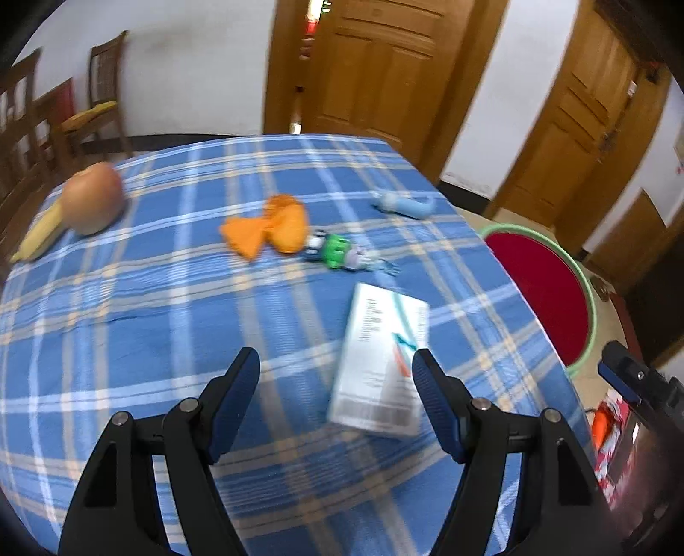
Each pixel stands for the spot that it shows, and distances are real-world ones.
**Question:** what is distance between point (537, 143) and point (266, 467)
Round it.
**Answer:** 161 centimeters

**Question:** Depth of point (196, 406) from the viewer? Round it.
**Answer:** 7 centimeters

**Question:** Along the viewing direction, how far away is point (266, 467)? Round it.
**Answer:** 11 centimeters

**Question:** nearer the camera? point (472, 309) or point (537, 143)
**Answer:** Point (472, 309)

**Question:** Give me the depth of point (118, 291). Round it.
**Answer:** 15 centimeters

**Question:** So how far is point (446, 378) from point (196, 406)? Round it.
**Answer:** 9 centimeters

**Question:** depth of point (446, 378)
Round it.
**Answer:** 9 centimeters

